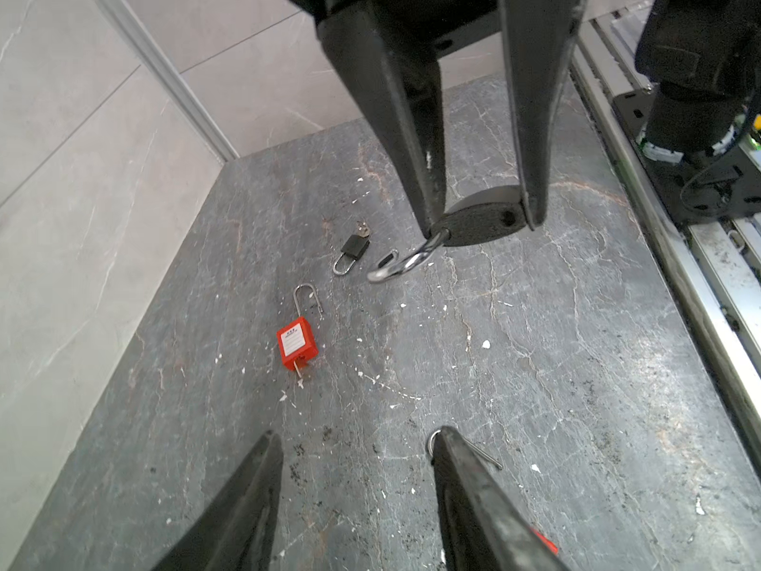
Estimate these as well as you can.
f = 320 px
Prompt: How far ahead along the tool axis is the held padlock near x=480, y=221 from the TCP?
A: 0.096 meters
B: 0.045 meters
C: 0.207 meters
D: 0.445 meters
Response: B: 0.045 meters

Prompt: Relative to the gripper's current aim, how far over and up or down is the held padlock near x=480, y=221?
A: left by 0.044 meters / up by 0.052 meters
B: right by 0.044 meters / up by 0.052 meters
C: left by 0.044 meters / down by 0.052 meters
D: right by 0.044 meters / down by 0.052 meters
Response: B: right by 0.044 meters / up by 0.052 meters

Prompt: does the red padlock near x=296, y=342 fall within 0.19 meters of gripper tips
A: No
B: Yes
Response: A: No

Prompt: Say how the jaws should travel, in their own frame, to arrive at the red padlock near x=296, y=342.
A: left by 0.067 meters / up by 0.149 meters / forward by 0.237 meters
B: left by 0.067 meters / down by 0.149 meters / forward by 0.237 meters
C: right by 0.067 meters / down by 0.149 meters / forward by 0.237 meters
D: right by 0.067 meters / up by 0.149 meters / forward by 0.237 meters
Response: B: left by 0.067 meters / down by 0.149 meters / forward by 0.237 meters

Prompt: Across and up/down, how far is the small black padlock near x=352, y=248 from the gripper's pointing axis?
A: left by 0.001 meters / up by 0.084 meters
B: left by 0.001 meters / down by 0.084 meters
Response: B: left by 0.001 meters / down by 0.084 meters

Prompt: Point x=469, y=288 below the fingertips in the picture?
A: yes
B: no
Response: B: no

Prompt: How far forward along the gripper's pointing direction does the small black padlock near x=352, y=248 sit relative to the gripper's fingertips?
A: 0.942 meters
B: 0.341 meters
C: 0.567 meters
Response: B: 0.341 meters

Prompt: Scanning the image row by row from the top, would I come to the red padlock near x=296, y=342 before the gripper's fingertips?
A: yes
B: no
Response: A: yes

